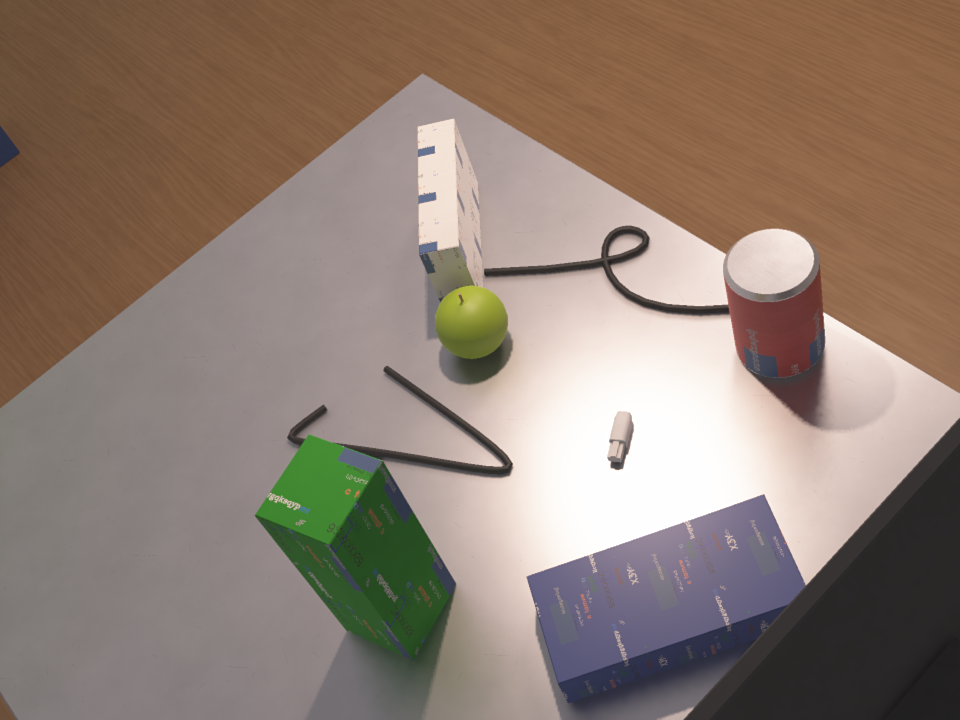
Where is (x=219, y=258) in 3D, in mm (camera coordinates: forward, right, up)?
(1316, -270, 105)

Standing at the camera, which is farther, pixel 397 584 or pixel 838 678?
pixel 397 584

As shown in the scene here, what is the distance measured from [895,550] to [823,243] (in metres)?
1.523

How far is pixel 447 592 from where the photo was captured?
1006 mm

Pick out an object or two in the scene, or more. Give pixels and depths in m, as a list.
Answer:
- box [665, 598]: 0.922 m

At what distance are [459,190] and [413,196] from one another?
0.137 metres

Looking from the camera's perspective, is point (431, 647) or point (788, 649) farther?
point (431, 647)

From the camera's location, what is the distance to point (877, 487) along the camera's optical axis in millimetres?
972

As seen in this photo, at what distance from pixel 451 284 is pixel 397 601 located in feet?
1.076

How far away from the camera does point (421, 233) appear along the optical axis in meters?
1.133

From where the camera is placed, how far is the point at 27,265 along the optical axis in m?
2.394

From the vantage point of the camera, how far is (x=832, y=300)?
6.136 ft

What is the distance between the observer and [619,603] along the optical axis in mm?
929

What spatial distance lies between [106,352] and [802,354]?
2.246 ft

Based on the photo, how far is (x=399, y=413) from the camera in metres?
1.134

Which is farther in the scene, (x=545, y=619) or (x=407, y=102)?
(x=407, y=102)

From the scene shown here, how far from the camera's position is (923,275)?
185.5 centimetres

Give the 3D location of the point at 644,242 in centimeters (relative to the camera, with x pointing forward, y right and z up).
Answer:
(117.0, 15.2, 10.8)
